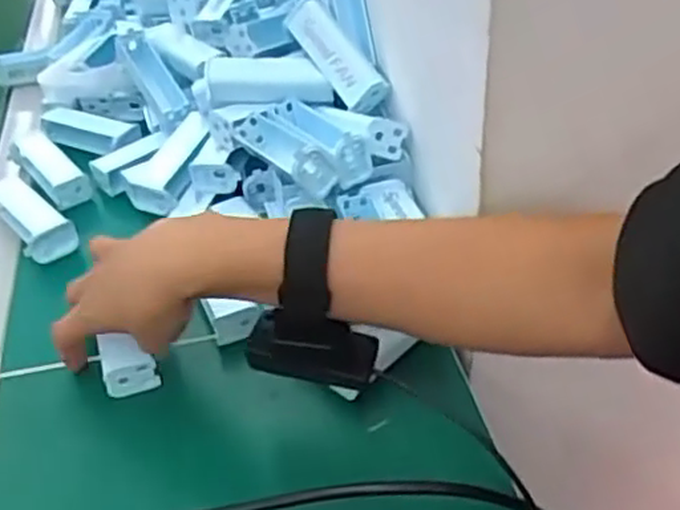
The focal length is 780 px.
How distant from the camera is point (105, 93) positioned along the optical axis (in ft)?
2.548

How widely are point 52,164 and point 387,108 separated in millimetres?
304

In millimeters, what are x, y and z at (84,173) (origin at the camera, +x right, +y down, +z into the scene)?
(-223, -71, 671)

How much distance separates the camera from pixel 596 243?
37.9 cm

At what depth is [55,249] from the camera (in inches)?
24.08

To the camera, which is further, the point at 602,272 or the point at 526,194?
the point at 526,194

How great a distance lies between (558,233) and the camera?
0.389 m

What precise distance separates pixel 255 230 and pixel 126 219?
0.314 metres

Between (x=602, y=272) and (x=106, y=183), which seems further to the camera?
(x=106, y=183)

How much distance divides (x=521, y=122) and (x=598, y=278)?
0.098 m

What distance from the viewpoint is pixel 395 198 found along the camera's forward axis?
22.11 inches

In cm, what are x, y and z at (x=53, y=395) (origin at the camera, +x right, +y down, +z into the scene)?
(-19.0, 9.3, 51.1)

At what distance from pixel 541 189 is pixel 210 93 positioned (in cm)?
29.3

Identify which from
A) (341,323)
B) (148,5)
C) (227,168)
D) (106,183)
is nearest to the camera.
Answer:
(341,323)

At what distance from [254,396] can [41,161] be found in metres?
0.328

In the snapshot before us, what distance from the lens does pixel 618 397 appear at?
552mm

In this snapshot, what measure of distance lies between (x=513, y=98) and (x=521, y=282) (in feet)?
0.326

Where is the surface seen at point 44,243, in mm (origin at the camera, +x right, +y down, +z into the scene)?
(-232, -9, 604)

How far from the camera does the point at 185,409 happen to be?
51.9 centimetres

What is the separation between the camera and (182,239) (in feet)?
1.342

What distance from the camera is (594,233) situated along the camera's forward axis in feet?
1.261

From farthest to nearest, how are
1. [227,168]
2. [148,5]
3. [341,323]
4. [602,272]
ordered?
[148,5], [227,168], [341,323], [602,272]

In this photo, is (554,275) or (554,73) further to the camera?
(554,73)
